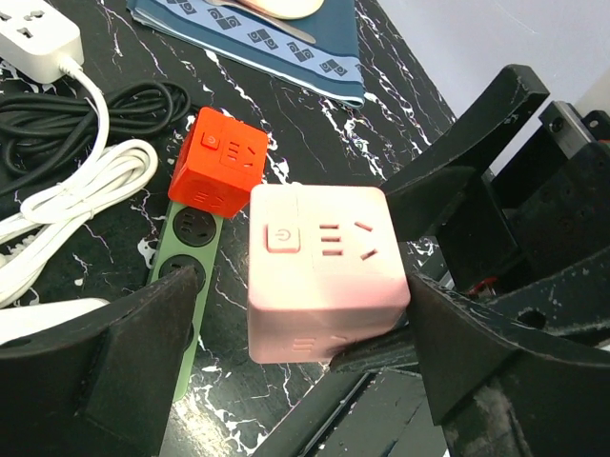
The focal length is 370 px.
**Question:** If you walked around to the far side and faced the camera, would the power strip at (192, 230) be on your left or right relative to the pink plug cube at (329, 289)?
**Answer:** right

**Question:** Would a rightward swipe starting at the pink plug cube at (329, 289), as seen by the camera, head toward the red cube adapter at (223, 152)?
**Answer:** no

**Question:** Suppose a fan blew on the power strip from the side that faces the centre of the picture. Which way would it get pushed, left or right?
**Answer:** left

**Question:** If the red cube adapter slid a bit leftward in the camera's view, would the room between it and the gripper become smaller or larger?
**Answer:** larger

